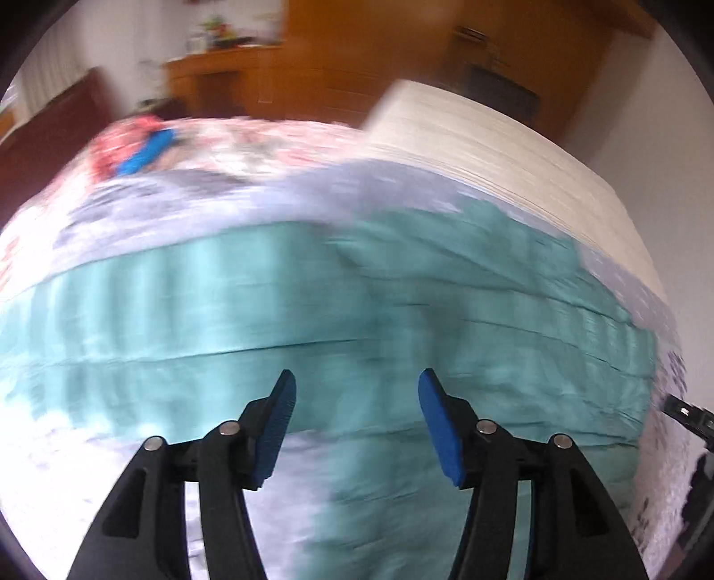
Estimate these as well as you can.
The picture puts pixel <165, 236> at a depth of 168 millimeters.
From where the picture was taken, pixel <525, 122> is about 921 millimeters away.
In this image, pixel <272, 109> is behind pixel <363, 69> by roughly 341 millimeters.
